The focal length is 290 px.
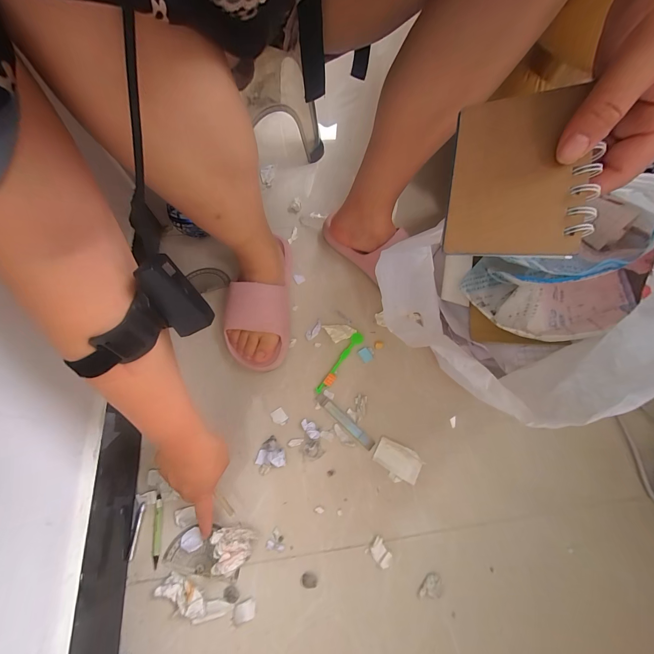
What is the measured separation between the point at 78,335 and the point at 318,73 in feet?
1.379

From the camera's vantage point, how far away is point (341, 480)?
41.9 centimetres

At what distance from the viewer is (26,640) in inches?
9.84

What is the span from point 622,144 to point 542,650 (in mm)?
563

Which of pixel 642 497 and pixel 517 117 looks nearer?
pixel 517 117

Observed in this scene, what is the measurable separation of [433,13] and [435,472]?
56.0 cm

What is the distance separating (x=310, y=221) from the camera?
1.961 feet

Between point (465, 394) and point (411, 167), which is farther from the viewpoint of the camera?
point (465, 394)

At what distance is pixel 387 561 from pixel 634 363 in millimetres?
360

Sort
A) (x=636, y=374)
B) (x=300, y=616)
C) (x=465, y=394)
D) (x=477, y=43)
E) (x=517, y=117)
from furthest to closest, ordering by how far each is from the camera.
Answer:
1. (x=465, y=394)
2. (x=300, y=616)
3. (x=477, y=43)
4. (x=636, y=374)
5. (x=517, y=117)

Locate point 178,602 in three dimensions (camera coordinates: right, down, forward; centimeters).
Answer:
(-18.1, 33.7, 35.2)

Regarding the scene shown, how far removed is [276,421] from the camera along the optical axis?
0.444m

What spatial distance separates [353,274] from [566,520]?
49.9cm

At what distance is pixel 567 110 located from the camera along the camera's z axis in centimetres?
17.7

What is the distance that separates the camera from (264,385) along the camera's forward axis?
469mm

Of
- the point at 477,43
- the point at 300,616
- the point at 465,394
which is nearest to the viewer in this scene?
the point at 477,43

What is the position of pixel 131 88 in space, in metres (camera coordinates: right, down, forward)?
(-0.110, -0.134, 0.162)

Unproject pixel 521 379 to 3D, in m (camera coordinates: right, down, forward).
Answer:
(0.268, 0.072, 0.396)

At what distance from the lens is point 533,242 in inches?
7.37

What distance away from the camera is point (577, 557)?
398 mm

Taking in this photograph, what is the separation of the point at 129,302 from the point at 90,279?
0.107 feet

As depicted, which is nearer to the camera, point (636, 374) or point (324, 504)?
point (636, 374)

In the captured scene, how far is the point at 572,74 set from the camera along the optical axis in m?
0.343
